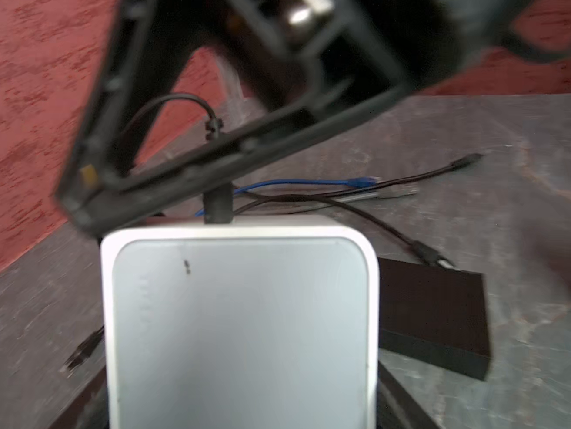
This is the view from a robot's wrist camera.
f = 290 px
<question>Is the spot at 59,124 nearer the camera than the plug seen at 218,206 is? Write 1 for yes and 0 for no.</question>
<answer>0</answer>
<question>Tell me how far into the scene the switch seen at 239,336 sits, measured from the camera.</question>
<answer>7.5 cm.</answer>
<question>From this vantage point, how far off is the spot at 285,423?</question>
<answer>7.9 cm.</answer>
